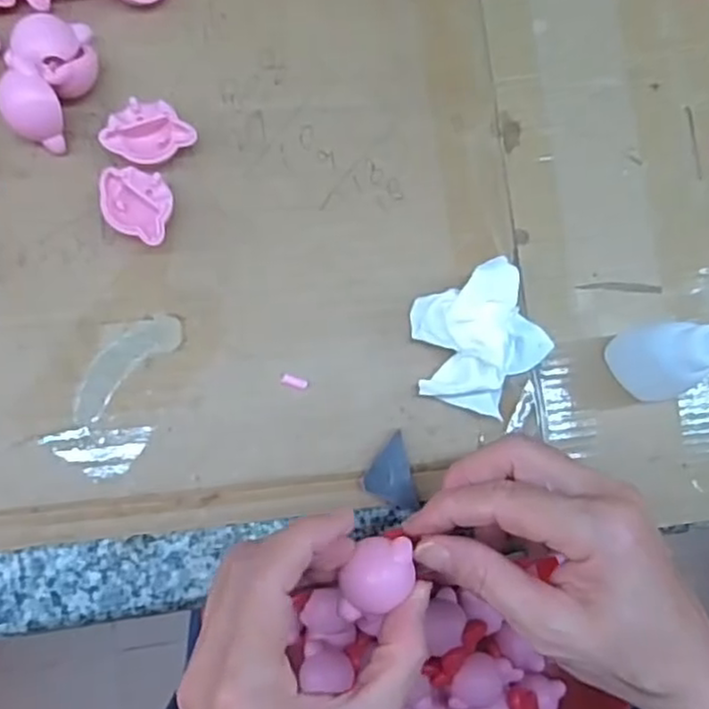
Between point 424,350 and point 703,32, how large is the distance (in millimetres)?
219

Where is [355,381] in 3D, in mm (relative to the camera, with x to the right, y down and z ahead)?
(1, 13, 319)

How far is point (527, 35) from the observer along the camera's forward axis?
0.36 metres

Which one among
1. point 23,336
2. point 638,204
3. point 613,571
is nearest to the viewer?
point 613,571

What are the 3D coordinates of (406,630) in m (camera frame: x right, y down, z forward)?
(0.019, 0.103, 0.255)

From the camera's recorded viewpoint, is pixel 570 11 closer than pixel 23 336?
No

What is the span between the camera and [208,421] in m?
0.31

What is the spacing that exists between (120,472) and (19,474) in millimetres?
41

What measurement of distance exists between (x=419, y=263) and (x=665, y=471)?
15.1cm

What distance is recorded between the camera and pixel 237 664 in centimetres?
21.9

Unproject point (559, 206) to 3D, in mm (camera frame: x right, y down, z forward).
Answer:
(98, -69, 341)

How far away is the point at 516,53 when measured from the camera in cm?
35.4

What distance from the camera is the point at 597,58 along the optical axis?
358 millimetres

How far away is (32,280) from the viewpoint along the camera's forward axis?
0.32 metres

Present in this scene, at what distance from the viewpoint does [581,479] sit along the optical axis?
0.26m

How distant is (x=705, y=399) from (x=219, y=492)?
0.758 ft

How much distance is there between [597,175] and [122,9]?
0.23 metres

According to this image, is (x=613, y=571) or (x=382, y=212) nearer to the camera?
(x=613, y=571)

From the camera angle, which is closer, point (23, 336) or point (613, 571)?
point (613, 571)

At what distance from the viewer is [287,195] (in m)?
0.34

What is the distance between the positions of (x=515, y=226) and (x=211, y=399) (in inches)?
6.36

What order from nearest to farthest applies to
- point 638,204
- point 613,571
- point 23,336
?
1. point 613,571
2. point 23,336
3. point 638,204

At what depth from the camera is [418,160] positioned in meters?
0.34
